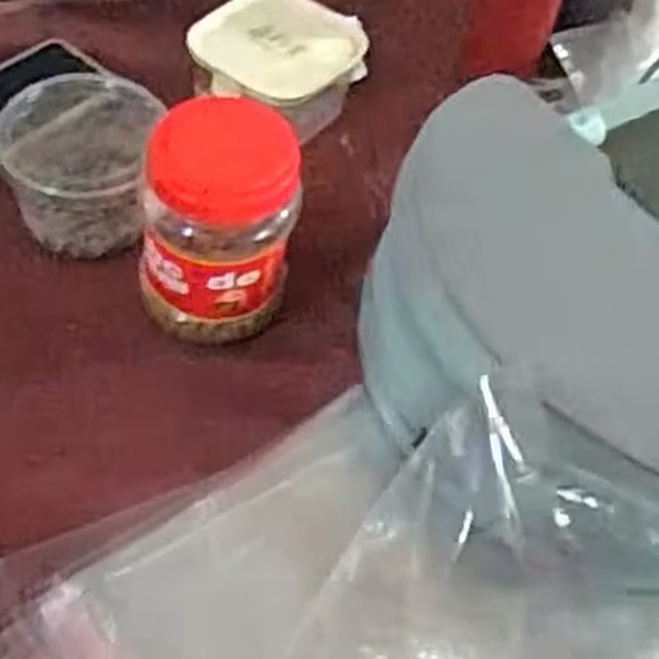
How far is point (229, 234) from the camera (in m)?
0.587
